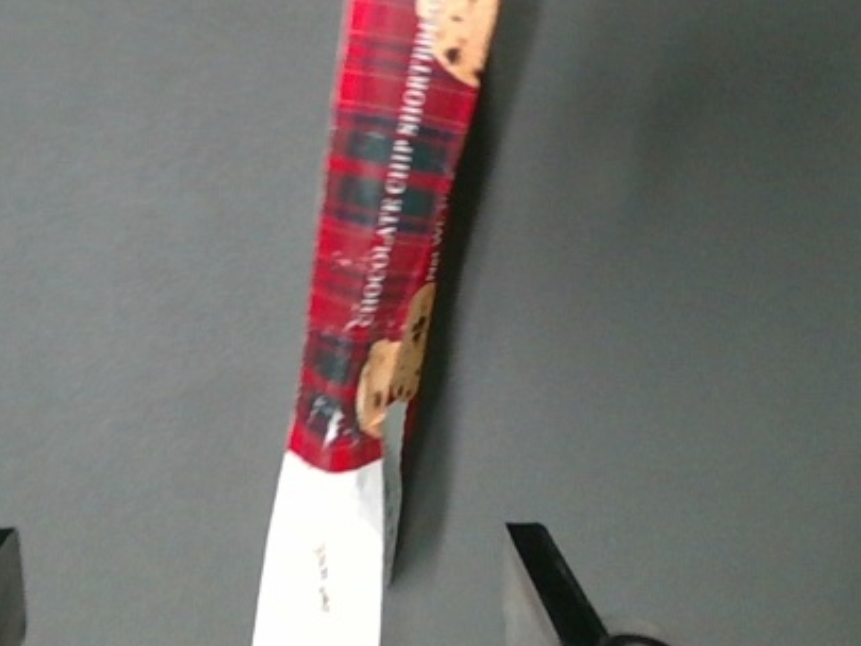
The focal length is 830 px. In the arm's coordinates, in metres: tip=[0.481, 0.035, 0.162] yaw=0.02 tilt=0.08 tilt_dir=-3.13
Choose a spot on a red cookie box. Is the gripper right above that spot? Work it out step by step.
Red cookie box: pixel (381, 319)
Spot straight below the gripper: (292, 406)
Error right in the picture ≈ 0.026 m
Error up in the picture ≈ 0.025 m
Picture right, in the arm's axes = (cos(yaw), sin(yaw)) = (cos(0.02), sin(0.02)) = (1.000, 0.020)
Picture up, in the arm's axes = (-sin(yaw), cos(yaw)) = (-0.020, 1.000)
Move = error right × picture right + error up × picture up = 0.026 × (1.000, 0.020) + 0.025 × (-0.020, 1.000) = (0.025, 0.026) m
Target = tip + move = (0.481, 0.035) + (0.025, 0.026) = (0.506, 0.061) m
Distance to move = √(0.025² + 0.026²) = 0.036 m
Lined up (within 0.02 m)? 0.036 ≥ 0.02, so no
